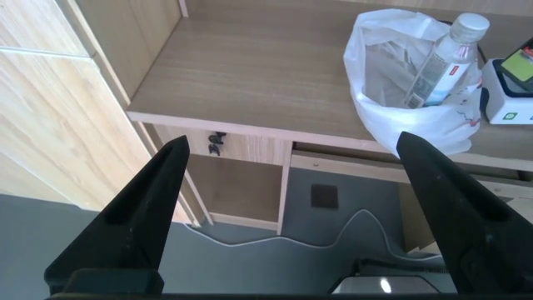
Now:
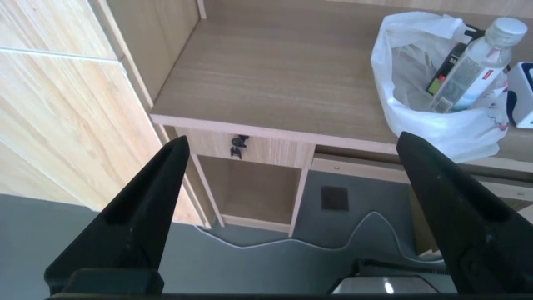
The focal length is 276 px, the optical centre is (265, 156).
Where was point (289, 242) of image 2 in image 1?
[278, 240]
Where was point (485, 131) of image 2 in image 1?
[456, 127]
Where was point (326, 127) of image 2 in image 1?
[300, 124]
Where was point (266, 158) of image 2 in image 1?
[245, 155]
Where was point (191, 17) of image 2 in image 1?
[173, 15]
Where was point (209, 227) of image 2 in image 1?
[198, 225]
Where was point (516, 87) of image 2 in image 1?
[488, 84]
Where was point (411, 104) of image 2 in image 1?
[387, 100]
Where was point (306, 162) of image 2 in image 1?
[285, 159]
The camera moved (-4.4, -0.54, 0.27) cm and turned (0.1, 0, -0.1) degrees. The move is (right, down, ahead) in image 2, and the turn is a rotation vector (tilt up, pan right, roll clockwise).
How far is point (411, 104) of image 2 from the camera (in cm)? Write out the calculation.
Same point in image 1: (387, 100)
Lens distortion: small
Corrected for the turn = (387, 100) rotated by (-0.1, 0, 0.1) degrees = (387, 101)
Shift in x = 387 − 411 = -24 px
Pixels from centre = 387 − 265 = 122 px
Depth = (focal length × move right − pixels from centre × move ahead) ÷ shift = (276 × (-4.4) − 122 × 0.27) ÷ (-24) = (-1214.4 − 32.94) ÷ (-24) = -1247.34 ÷ (-24) = 52.0 cm
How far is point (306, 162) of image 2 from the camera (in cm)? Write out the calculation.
Same point in image 1: (285, 159)
Lens distortion: small
Corrected for the turn = (285, 159) rotated by (-0.1, 0, 0.1) degrees = (285, 160)
Shift in x = 285 − 306 = -21 px
Pixels from centre = 285 − 265 = 20 px
Depth = (focal length × move right − pixels from centre × move ahead) ÷ shift = (276 × (-4.4) − 20 × 0.27) ÷ (-21) = (-1214.4 − 5.4) ÷ (-21) = -1219.8 ÷ (-21) = 58.1 cm
